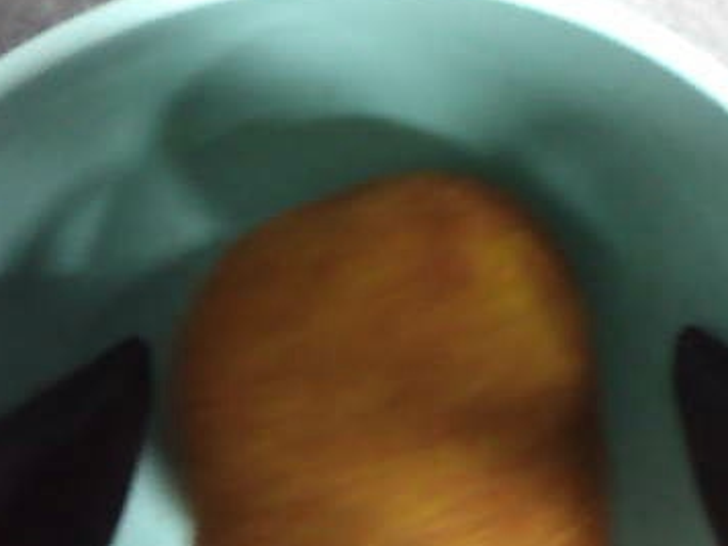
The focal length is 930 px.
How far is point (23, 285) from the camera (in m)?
0.111
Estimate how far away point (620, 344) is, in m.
0.132
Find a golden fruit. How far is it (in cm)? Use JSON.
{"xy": [397, 403], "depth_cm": 10.2}
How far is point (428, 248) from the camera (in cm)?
10.9
